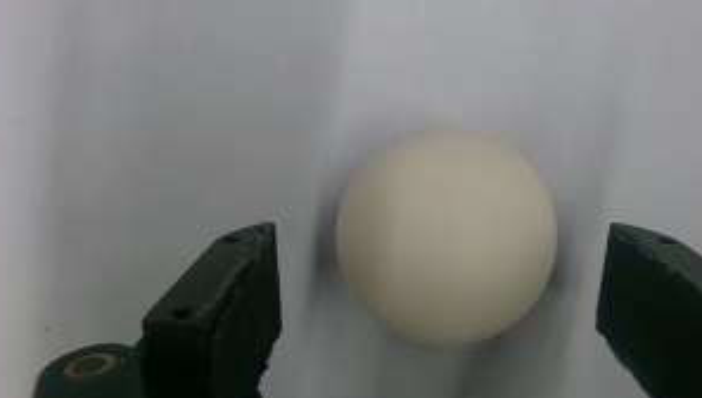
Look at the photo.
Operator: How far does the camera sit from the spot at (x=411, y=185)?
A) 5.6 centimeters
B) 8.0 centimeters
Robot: B
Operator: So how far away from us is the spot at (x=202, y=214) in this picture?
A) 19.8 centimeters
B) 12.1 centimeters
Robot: B
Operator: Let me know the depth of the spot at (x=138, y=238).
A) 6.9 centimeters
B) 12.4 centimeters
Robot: B
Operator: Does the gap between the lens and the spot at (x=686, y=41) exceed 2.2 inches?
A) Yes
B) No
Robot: A
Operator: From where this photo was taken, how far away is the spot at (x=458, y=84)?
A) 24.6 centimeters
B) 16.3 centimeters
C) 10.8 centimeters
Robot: C
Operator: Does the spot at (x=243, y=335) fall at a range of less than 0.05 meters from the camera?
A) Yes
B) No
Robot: B
